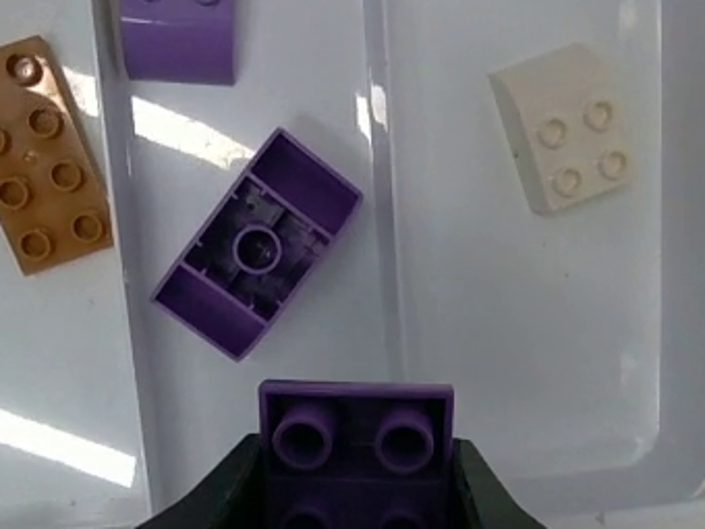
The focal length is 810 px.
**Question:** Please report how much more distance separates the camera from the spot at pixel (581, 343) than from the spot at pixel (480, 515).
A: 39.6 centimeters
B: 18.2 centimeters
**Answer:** B

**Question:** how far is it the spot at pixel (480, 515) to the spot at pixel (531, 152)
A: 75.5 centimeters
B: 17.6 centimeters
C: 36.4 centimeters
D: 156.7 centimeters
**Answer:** B

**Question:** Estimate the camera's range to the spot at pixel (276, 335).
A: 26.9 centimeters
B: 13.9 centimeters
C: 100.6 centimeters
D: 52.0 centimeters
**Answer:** A

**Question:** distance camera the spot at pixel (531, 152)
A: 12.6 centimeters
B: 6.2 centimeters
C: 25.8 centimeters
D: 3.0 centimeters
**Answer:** C

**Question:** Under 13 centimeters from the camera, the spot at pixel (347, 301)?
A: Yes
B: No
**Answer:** B

